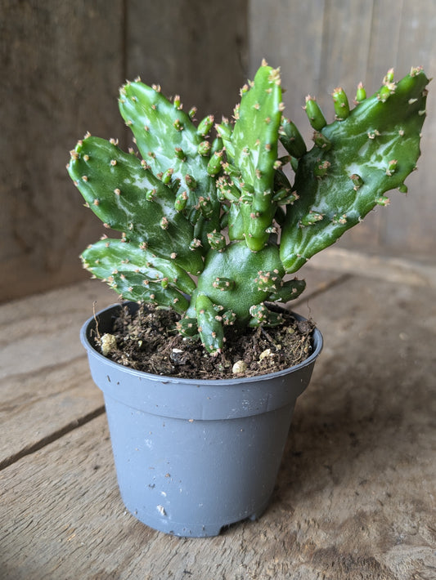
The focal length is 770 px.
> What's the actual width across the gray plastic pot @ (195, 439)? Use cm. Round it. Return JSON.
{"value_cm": 9}
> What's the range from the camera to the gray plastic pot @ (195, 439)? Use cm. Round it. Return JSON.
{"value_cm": 27}
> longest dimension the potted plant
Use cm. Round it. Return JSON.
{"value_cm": 17}
